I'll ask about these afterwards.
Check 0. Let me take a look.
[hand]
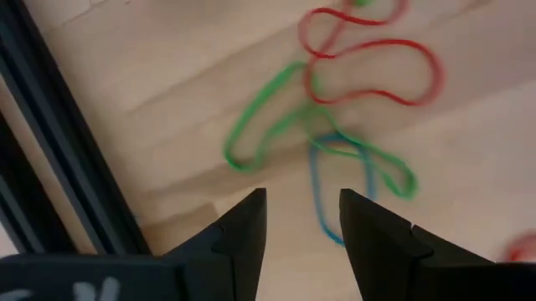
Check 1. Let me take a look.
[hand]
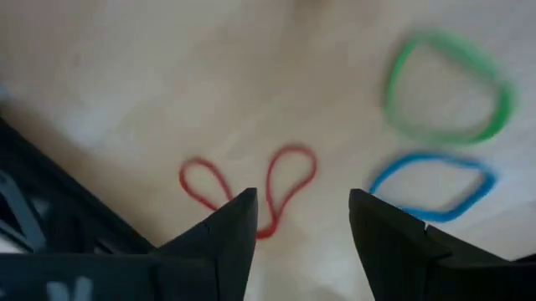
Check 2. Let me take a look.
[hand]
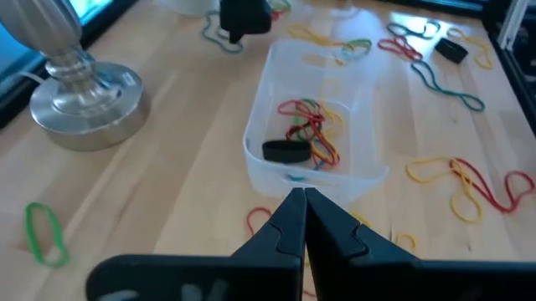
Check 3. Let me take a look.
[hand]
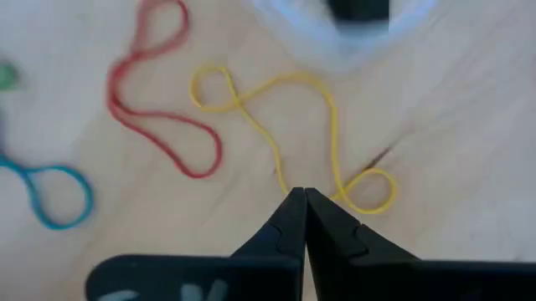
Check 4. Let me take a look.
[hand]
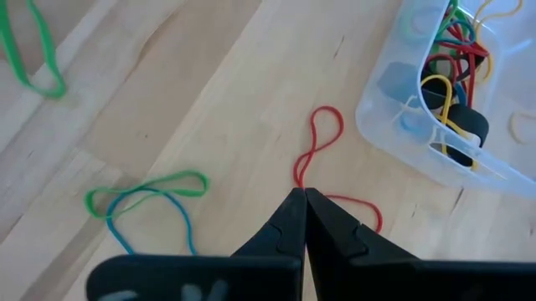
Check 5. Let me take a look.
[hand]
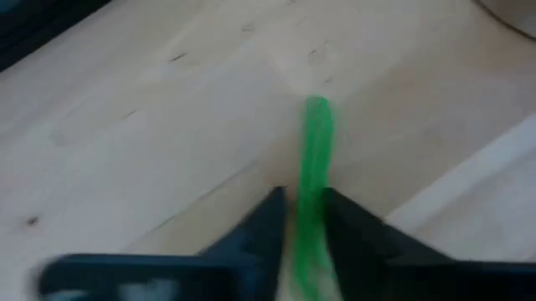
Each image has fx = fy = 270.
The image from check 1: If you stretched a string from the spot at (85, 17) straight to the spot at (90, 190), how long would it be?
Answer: 12.0 centimetres
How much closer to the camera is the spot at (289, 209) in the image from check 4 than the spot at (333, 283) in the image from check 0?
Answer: 9.7 centimetres
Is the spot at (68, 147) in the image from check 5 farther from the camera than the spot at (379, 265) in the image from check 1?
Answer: yes
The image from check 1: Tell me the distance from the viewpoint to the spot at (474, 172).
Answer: 15.8 centimetres
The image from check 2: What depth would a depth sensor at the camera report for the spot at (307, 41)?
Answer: 50.5 centimetres
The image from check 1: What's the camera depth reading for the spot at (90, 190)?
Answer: 19.9 centimetres
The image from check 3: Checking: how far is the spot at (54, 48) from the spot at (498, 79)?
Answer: 25.8 centimetres
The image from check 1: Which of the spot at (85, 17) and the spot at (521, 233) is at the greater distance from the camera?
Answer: the spot at (521, 233)
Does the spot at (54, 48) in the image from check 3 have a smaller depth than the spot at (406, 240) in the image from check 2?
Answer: yes
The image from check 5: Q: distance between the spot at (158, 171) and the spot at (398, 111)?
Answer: 9.0 centimetres
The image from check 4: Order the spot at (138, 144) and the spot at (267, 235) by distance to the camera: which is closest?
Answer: the spot at (267, 235)
